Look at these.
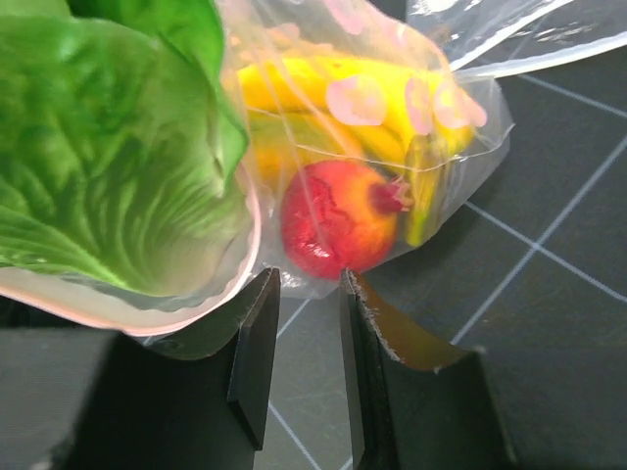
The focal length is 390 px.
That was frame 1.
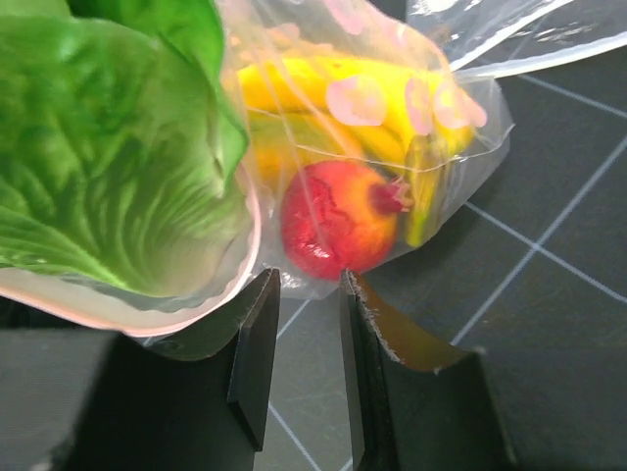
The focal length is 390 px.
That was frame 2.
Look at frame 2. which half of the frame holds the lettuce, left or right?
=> Left.
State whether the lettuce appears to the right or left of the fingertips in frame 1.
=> Left.
